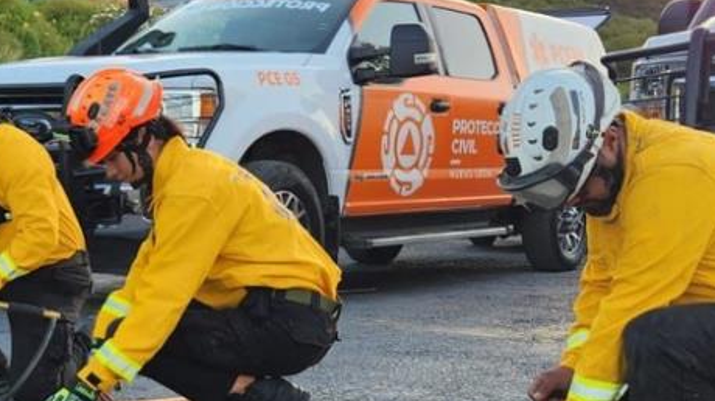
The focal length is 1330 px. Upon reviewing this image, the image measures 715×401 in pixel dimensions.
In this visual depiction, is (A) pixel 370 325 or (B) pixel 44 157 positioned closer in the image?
(B) pixel 44 157

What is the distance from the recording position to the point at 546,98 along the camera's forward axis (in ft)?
12.0

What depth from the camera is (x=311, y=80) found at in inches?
330

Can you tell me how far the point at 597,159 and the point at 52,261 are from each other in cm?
256

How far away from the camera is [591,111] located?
3.63 metres

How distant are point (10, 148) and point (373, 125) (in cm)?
387

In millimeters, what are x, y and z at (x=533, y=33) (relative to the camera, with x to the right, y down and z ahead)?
(1431, -1358, 11102)

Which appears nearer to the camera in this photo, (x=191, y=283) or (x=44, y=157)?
(x=191, y=283)

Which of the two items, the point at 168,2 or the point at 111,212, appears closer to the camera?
the point at 111,212

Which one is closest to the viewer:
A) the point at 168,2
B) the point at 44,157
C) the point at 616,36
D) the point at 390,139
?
the point at 44,157

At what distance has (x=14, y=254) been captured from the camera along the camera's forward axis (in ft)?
17.0

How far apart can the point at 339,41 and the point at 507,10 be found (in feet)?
9.17

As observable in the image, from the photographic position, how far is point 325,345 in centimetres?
478

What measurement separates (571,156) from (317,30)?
17.6 feet

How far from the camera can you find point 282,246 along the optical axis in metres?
4.77

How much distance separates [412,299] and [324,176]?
1313mm

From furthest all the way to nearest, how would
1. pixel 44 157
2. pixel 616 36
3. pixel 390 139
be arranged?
pixel 616 36
pixel 390 139
pixel 44 157

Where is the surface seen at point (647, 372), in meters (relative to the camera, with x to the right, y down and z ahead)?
(0.79, 0.47, 3.68)

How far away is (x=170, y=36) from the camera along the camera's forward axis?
9019 millimetres

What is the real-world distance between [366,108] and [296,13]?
0.82 meters

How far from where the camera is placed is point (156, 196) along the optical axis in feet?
14.5

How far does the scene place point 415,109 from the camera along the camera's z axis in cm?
929

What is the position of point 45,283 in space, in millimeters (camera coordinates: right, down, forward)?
(-1290, 343, 5444)
